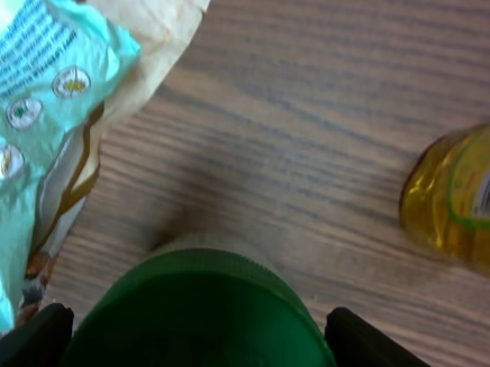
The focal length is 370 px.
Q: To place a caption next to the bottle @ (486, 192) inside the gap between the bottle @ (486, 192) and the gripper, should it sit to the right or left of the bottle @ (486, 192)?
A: Left
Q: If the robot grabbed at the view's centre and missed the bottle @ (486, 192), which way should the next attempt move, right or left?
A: Right
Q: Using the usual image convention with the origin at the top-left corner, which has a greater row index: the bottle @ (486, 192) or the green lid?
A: The green lid
